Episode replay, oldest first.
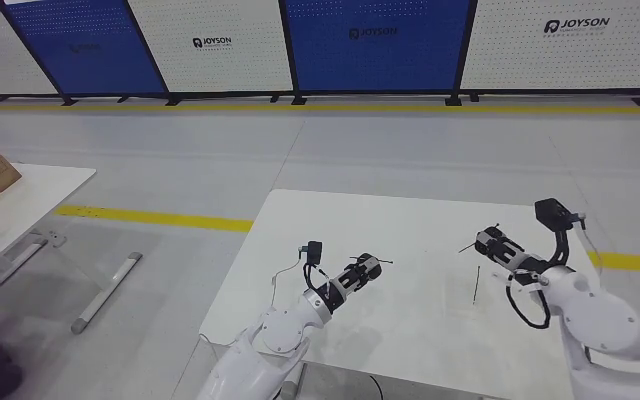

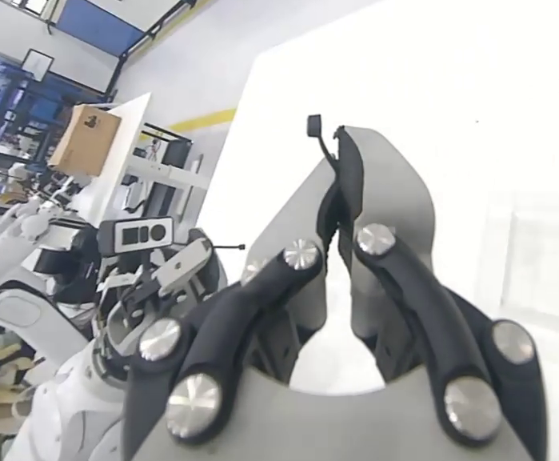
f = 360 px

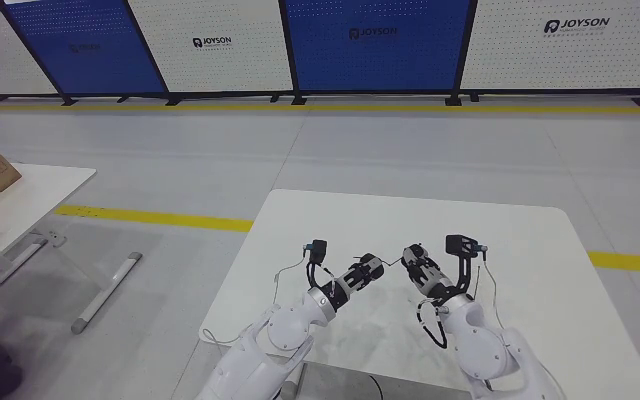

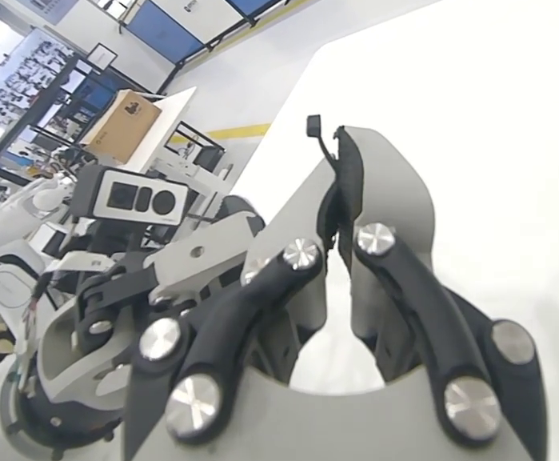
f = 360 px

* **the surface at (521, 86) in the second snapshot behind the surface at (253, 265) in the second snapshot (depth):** 0.190 meters
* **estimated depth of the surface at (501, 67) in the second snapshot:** 0.301 meters
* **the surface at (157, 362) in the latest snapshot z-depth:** 0.082 meters
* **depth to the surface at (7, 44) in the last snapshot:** 4.436 meters
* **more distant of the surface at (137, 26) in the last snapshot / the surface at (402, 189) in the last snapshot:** the surface at (137, 26) in the last snapshot
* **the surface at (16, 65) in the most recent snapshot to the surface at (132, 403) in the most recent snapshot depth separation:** 4.227 meters
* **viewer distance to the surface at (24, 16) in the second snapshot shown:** 4.443 meters
